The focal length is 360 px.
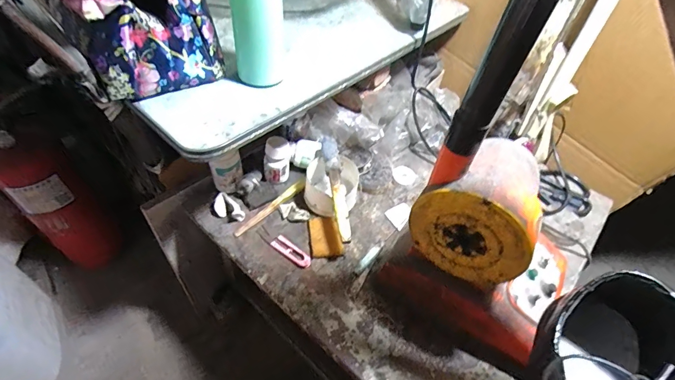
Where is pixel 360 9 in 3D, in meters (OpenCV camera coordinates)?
(0.045, -0.349, 0.697)

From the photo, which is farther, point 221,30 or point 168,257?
point 168,257

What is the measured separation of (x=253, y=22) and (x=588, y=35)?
519 millimetres

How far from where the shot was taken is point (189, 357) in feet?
2.598

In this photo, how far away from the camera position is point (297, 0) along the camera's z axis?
668 mm

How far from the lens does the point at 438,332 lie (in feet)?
1.612

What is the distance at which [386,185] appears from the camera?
25.68 inches

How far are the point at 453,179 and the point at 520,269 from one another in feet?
0.389

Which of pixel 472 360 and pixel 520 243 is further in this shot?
pixel 472 360

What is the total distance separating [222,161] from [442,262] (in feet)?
1.169

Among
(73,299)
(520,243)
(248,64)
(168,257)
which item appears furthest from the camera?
(73,299)

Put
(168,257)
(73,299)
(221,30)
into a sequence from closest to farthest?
1. (221,30)
2. (168,257)
3. (73,299)

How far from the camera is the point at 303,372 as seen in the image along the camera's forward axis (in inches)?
29.13

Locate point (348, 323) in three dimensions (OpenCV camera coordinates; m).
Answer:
(0.015, 0.182, 0.492)

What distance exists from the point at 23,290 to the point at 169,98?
20.99 inches

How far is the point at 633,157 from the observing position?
27.32 inches

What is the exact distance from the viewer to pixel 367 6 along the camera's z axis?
2.297 ft

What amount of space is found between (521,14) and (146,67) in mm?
405

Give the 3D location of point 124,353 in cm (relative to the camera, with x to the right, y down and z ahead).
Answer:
(-47.3, 36.3, 79.7)

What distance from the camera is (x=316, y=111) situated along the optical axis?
24.06 inches

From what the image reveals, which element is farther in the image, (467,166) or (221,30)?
(221,30)

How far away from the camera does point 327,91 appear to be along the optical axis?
20.42 inches

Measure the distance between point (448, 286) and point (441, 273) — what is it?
1.9cm
